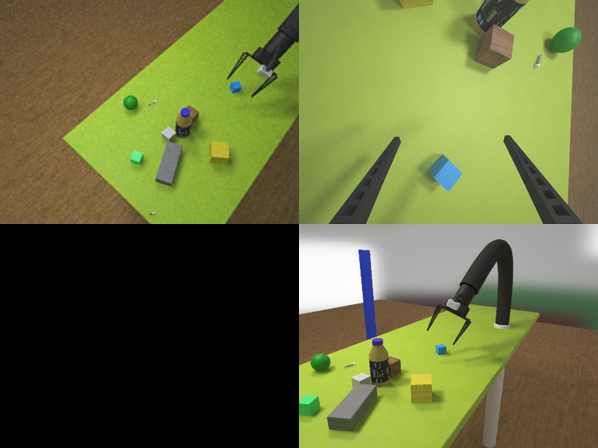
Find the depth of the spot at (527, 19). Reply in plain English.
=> Measured from the camera, the spot at (527, 19) is 30.8 cm away.
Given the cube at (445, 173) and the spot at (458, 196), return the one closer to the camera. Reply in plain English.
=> Of the cube at (445, 173) and the spot at (458, 196), the one in front from the camera's view is the cube at (445, 173).
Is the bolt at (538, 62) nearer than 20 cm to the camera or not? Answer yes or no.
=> no
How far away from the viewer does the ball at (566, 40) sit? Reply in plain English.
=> The photo places the ball at (566, 40) at a depth of 29.0 cm.
